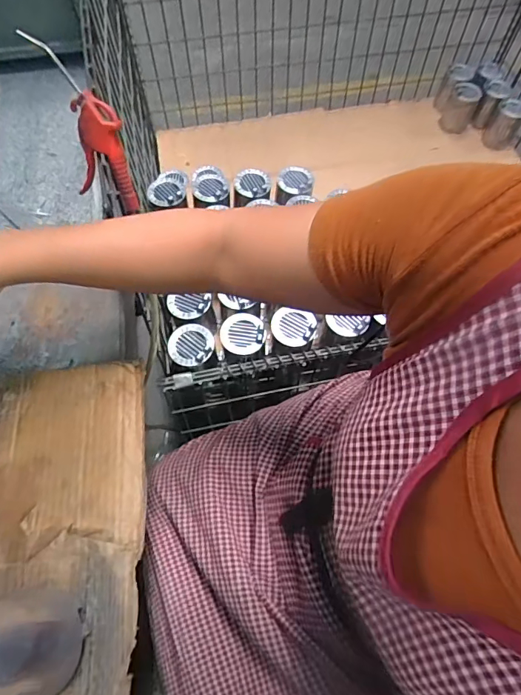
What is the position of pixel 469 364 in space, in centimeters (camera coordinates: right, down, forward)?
(11.8, 1.0, 24.9)

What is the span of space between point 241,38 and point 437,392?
1.32m

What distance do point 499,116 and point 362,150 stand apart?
383mm

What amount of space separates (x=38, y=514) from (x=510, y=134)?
149.0 centimetres

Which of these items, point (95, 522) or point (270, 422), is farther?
point (270, 422)

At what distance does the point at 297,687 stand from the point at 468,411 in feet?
1.38

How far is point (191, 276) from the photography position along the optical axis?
15.89 inches

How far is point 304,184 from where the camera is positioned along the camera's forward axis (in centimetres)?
100.0

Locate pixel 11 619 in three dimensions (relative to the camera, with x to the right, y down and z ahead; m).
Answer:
(-0.200, 0.218, 0.356)

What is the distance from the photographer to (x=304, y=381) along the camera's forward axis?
96.3cm

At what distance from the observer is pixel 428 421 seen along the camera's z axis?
0.900ft

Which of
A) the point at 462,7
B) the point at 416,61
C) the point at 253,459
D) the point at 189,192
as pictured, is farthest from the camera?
the point at 416,61

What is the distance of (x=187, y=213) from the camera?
399 mm

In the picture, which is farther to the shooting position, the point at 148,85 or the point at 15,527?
the point at 148,85

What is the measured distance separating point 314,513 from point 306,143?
4.009 ft

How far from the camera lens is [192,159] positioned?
55.79 inches

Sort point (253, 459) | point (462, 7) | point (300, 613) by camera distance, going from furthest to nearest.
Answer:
point (462, 7)
point (253, 459)
point (300, 613)

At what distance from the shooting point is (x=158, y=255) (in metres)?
0.39

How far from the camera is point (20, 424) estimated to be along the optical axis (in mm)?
482

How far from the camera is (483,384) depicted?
0.24 metres

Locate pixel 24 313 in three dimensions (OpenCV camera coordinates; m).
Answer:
(-0.294, -0.042, 0.552)

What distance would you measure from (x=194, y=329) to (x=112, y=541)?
1.567 ft
